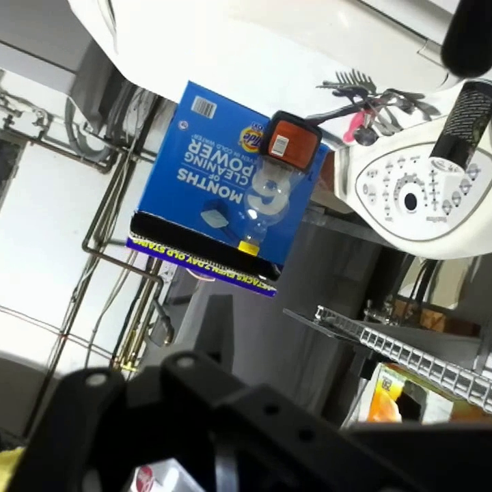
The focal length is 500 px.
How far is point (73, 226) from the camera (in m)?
2.37
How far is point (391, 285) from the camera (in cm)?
148.0
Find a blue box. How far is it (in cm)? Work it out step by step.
Location: (219, 207)
Edge pixels: (197, 270), (258, 113)
Apparent span = √((258 - 197)² + (270 - 113)²) = 168 px
Physical span ≈ 31.5 cm
Distance = focal length × physical span / apparent span = 500 × 31.5 / 168 = 93.8 cm
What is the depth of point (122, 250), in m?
2.38
